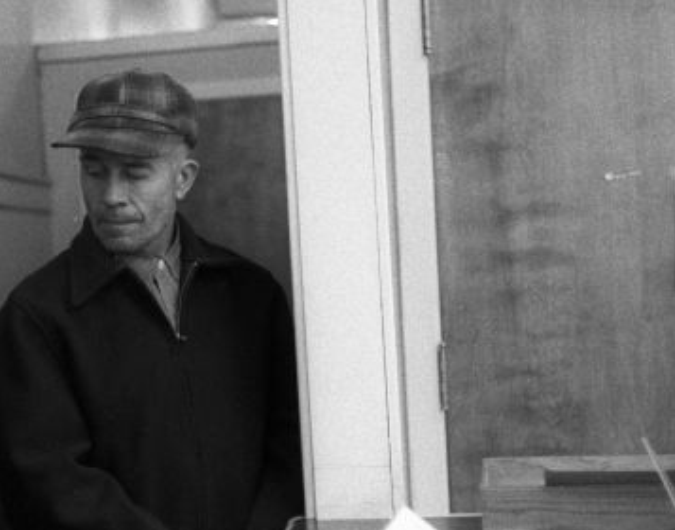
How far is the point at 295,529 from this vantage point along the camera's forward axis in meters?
1.39

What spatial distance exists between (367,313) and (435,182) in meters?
0.76

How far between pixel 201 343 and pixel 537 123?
130cm

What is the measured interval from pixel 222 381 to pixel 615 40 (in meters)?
1.40

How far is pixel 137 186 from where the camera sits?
92cm

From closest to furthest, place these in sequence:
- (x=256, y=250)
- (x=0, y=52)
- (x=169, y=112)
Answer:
(x=0, y=52)
(x=169, y=112)
(x=256, y=250)

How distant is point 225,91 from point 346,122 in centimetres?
27

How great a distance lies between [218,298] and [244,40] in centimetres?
35

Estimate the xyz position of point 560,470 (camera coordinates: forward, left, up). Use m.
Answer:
(1.33, -0.31, -0.29)

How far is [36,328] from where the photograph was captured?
86cm

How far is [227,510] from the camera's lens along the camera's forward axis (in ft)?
3.50

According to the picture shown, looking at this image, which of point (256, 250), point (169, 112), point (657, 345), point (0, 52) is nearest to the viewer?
point (0, 52)

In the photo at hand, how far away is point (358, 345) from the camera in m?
1.42

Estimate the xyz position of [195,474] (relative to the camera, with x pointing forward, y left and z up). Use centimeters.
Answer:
(99, 15, -22)

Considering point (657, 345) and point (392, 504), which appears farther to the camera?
point (657, 345)

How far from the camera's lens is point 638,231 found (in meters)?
2.08

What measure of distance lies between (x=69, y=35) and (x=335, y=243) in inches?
23.3

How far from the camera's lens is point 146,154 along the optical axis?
3.06 ft

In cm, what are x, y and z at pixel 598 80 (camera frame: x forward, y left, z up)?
(208, -55, 39)

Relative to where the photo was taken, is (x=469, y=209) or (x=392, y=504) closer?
(x=392, y=504)

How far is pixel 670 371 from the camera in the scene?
2056 mm

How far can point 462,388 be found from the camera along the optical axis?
212cm

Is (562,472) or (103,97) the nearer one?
(103,97)
